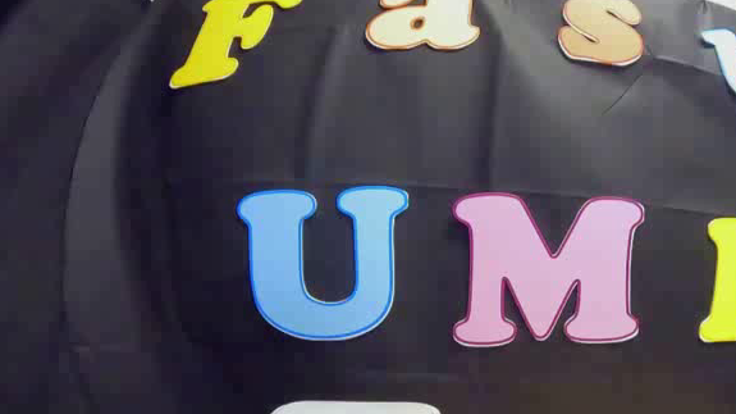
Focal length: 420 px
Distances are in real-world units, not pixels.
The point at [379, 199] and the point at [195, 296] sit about 45.3 centimetres from each other.
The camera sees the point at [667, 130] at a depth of 65.5 centimetres.
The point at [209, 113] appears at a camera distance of 87.0 centimetres.
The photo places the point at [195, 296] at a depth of 80.9 centimetres.
